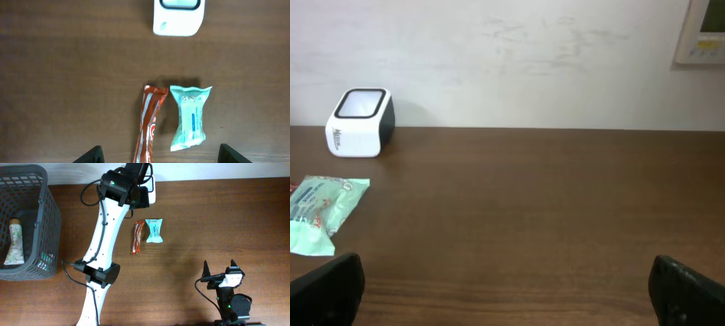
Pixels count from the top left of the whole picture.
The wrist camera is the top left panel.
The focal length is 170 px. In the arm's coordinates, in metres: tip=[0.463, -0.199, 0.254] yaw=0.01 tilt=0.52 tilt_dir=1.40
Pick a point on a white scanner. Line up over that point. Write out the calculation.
White scanner: pixel (178, 20)
Where the gripper would land: (148, 117)
Gap right in the picture ≈ 0.049 m
Gap up in the picture ≈ 0.177 m
Picture right, in the arm's axes = (cos(yaw), sin(yaw)) = (cos(0.01), sin(0.01)) = (1.000, 0.010)
Picture up, in the arm's axes = (-sin(yaw), cos(yaw)) = (-0.010, 1.000)
Move = gap right · picture right + gap up · picture up = 0.049 · (1.000, 0.010) + 0.177 · (-0.010, 1.000) = (0.047, 0.177) m
Target = tip + move = (0.463, -0.199) + (0.047, 0.177) = (0.510, -0.022) m
Distance to move = √(0.047² + 0.177²) = 0.183 m
Already lined up (within 0.02 m)? 0.183 ≥ 0.02, so no
